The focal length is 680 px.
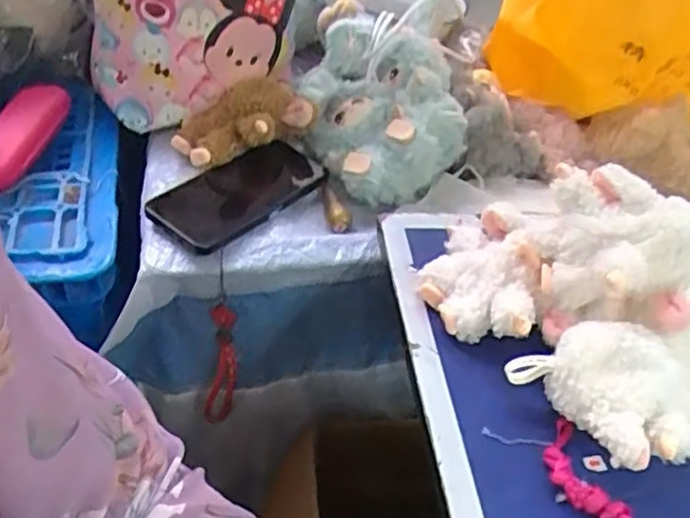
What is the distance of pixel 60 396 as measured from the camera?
0.915 feet

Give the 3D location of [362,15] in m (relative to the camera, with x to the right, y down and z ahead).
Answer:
(0.018, -0.255, 0.712)

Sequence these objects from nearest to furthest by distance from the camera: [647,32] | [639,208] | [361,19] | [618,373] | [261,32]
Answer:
[618,373]
[639,208]
[647,32]
[261,32]
[361,19]

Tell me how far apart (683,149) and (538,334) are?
0.28 metres

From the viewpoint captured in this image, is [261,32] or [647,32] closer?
[647,32]

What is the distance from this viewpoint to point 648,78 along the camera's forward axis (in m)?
0.65

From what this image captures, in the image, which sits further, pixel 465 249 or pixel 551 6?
pixel 551 6

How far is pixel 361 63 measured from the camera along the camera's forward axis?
0.71 m

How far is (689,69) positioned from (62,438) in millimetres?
673

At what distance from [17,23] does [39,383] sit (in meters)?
0.52

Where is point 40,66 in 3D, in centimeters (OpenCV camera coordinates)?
(-30.1, -19.1, 67.2)

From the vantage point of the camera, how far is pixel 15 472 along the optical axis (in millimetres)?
260

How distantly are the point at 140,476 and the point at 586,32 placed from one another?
552 millimetres

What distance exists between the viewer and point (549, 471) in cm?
41.3

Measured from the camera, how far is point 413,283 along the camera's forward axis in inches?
20.16

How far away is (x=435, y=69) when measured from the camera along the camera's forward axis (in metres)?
0.65

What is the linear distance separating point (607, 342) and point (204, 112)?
16.26 inches

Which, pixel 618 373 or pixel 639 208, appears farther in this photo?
pixel 639 208

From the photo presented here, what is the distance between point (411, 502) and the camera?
74.0cm

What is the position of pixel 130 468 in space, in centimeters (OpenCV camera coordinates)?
(-10.0, 9.8, 31.9)

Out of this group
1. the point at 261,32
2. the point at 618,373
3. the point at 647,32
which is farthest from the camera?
the point at 261,32

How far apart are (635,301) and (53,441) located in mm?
374

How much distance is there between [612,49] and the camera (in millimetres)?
652
